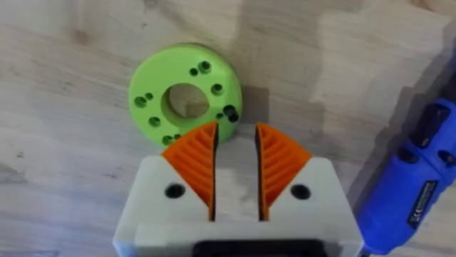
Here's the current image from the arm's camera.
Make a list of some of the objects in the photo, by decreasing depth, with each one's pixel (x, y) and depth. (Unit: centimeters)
1. blue power tool: [415, 178]; 20.8 cm
2. green round disc: [198, 66]; 19.1 cm

